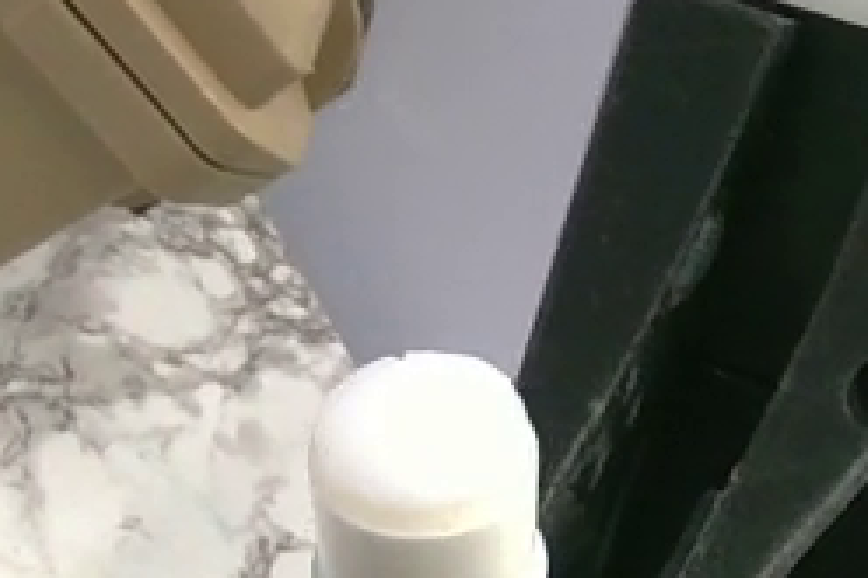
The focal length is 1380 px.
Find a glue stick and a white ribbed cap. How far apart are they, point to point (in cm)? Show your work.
Glue stick: pixel (432, 569), depth ≈ 10.6 cm
White ribbed cap: pixel (421, 446), depth ≈ 10.5 cm
Gap across the image ≈ 0.9 cm
Depth gap = 10.6 − 10.5 = 0.1 cm
Straight-line distance = √(gap across the image² + depth gap²) = √(0.9² + 0.1²) = 0.9 cm
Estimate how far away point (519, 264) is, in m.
0.797
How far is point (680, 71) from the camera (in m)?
0.181
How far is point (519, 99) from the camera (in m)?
0.763
